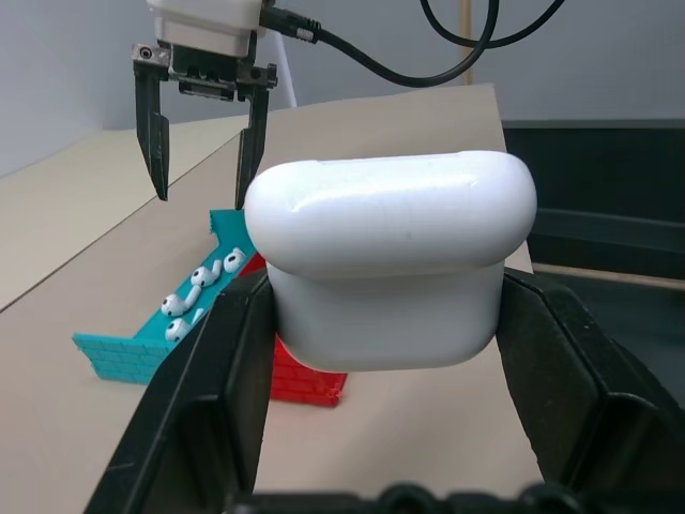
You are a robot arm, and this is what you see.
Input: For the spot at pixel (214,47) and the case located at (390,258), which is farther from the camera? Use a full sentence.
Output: From the camera's viewpoint, the farther of the spot at pixel (214,47) and the case located at (390,258) is the spot at pixel (214,47).
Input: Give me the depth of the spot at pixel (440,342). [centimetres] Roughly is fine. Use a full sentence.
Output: The range from the camera to the spot at pixel (440,342) is 9 centimetres.
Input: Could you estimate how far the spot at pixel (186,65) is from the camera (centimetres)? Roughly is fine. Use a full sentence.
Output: The spot at pixel (186,65) has a depth from the camera of 22 centimetres.
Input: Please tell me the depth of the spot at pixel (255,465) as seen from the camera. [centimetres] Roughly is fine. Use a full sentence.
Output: The spot at pixel (255,465) sits 7 centimetres from the camera.
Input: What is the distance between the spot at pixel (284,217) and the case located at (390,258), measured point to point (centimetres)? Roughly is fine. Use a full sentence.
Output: A string stretched from the spot at pixel (284,217) to the case located at (390,258) would measure 2 centimetres.
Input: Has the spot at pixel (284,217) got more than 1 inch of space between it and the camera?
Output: yep
